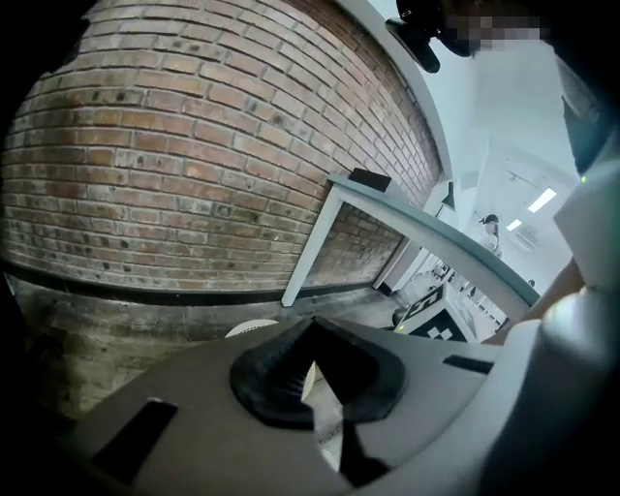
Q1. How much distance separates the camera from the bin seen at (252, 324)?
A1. Roughly 419mm.

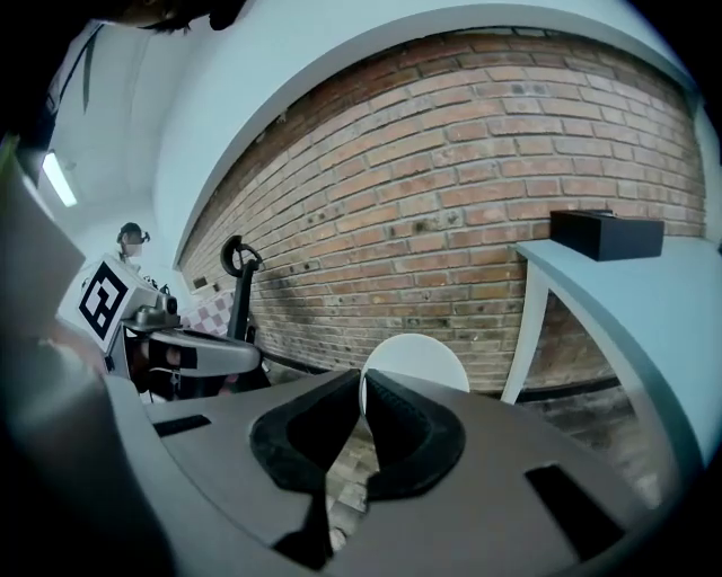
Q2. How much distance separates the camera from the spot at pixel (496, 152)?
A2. Roughly 311mm.

